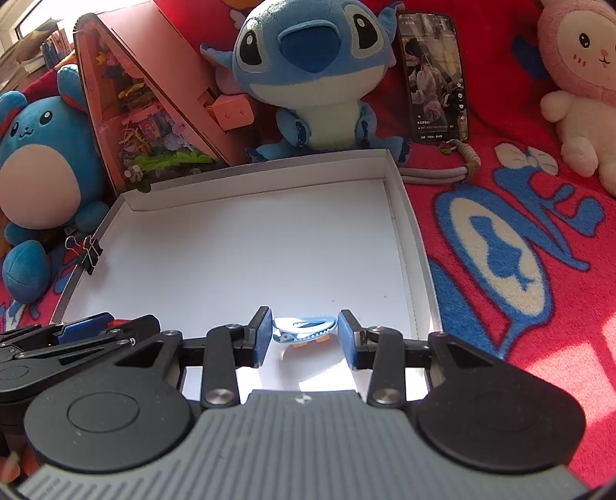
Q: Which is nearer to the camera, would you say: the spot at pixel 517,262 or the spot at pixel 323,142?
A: spot at pixel 517,262
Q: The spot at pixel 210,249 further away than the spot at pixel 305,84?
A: yes
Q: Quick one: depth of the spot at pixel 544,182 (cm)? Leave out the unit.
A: 21.9
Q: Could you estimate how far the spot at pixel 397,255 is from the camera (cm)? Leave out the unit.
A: 20.4
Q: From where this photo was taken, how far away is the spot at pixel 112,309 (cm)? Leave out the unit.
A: 21.4
